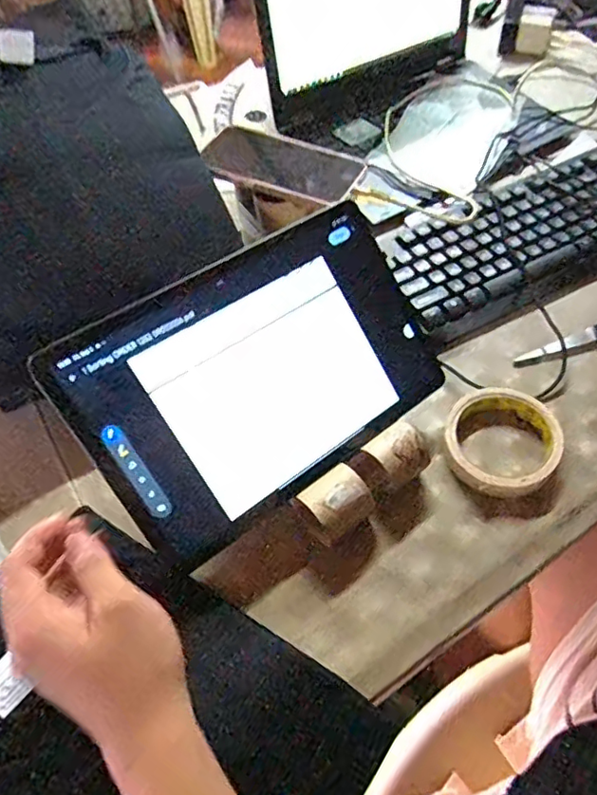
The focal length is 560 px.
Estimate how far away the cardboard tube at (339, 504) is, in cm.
40.8
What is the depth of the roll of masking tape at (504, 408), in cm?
44.8
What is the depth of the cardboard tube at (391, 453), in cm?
42.7
